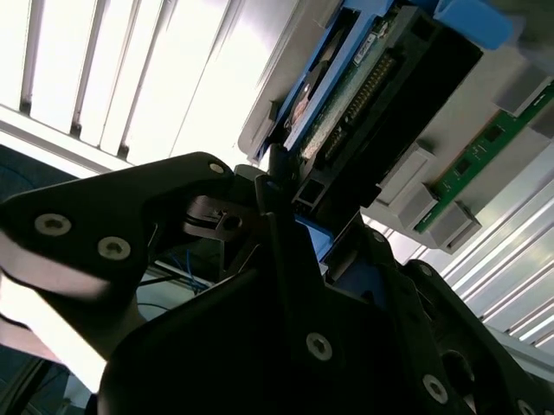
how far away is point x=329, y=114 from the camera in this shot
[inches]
around 4.7 in
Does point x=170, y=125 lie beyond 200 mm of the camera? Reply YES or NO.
YES
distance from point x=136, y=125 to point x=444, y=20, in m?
around 0.243 m
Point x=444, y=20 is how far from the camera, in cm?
around 8.3 cm
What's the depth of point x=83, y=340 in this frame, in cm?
around 6.2 cm
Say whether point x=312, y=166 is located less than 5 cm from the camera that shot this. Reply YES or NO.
NO
